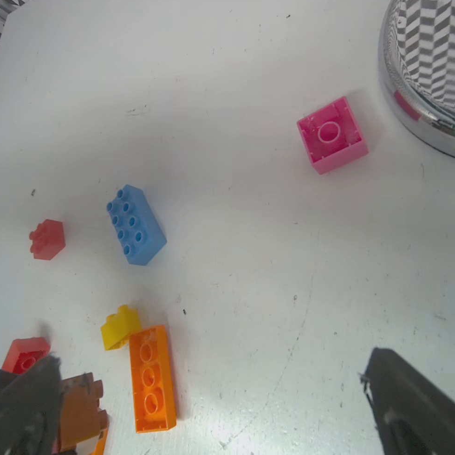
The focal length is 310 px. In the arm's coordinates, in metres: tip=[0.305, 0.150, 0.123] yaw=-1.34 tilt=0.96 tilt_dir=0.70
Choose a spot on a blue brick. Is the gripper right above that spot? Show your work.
Blue brick: pixel (137, 227)
Spot straight below the gripper: (308, 342)
Error right in the image: about -0.126 m
Error up in the image: about 0.077 m
Image right, in the arm's axes = (cos(yaw), sin(yaw)) = (cos(-1.34), sin(-1.34)) = (0.229, -0.973)
Image up, in the arm's axes = (-sin(yaw), cos(yaw)) = (0.973, 0.229)
Move = error right * image right + error up * image up = -0.126 * (0.229, -0.973) + 0.077 * (0.973, 0.229) = (0.046, 0.140) m
Goal = tip + move = (0.305, 0.150) + (0.046, 0.140) = (0.351, 0.290) m
Distance to move = sqrt(0.046^2 + 0.140^2) = 0.147 m
Lined up (within 0.02 m)? 0.147 >= 0.02, so no
